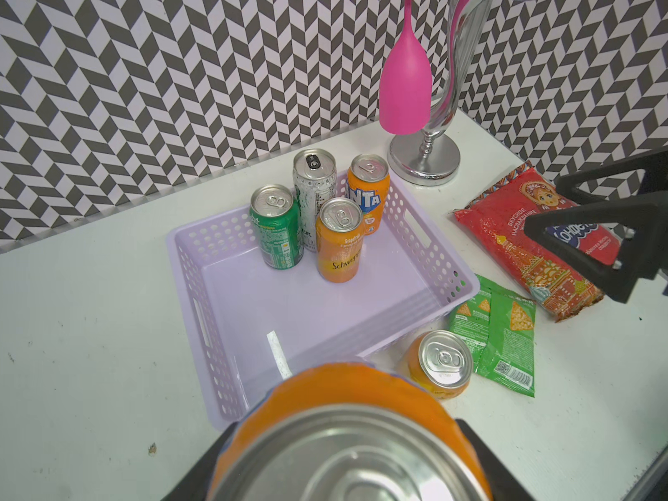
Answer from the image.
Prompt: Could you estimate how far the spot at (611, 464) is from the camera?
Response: 32.7 centimetres

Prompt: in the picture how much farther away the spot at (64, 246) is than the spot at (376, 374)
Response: 38.2 centimetres

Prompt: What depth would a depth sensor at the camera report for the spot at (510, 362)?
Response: 36.6 centimetres

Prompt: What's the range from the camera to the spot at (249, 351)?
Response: 37.7 centimetres

